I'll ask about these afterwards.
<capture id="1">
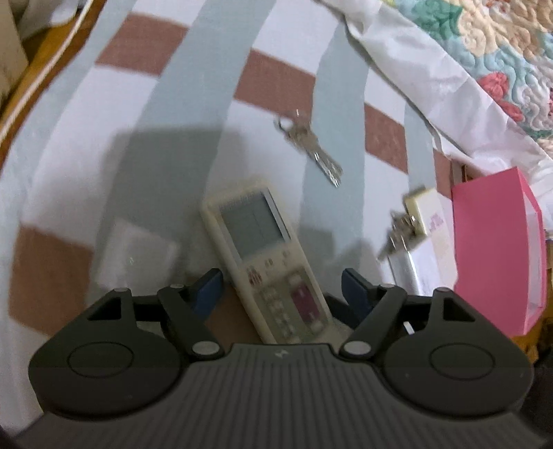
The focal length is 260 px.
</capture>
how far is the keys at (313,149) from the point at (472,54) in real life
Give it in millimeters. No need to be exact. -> 239 mm
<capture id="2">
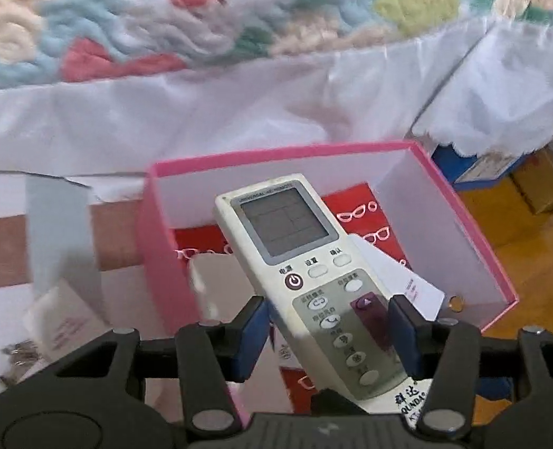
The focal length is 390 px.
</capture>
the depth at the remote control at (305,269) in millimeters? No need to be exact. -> 159 mm
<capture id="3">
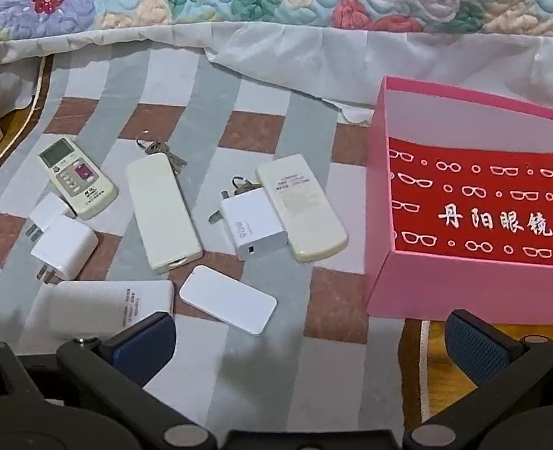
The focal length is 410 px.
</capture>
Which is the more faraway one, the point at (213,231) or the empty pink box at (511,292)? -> the point at (213,231)
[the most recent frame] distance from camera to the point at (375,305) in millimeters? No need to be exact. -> 344 mm
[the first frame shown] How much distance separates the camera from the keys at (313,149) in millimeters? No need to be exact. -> 213 mm
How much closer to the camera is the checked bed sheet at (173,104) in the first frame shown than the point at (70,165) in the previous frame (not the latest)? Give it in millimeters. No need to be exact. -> 158 mm
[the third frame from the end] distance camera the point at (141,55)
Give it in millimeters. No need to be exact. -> 164 mm
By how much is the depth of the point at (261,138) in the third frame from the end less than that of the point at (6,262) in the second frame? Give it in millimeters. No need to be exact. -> 90 mm
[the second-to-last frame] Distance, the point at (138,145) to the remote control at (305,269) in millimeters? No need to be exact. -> 242 mm
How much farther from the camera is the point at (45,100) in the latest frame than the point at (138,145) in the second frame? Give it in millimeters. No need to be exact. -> 209 mm
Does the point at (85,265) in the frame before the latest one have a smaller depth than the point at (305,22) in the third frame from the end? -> no
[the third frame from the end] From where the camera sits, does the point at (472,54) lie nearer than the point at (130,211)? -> no
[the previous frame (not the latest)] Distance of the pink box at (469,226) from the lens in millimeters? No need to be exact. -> 363 mm
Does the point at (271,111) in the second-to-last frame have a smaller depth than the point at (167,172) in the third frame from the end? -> no
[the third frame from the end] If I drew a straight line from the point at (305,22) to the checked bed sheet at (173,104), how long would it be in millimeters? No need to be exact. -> 163 mm
